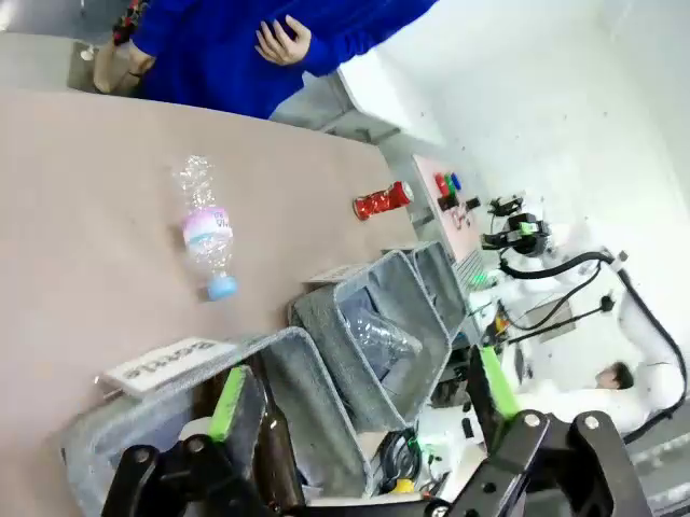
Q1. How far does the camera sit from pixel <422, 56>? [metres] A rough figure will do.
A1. 2.7m.

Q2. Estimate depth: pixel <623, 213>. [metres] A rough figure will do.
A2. 2.6m.

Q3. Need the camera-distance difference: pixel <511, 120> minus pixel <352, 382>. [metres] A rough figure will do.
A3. 2.5m.

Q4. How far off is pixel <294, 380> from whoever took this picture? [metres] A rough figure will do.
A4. 0.4m.

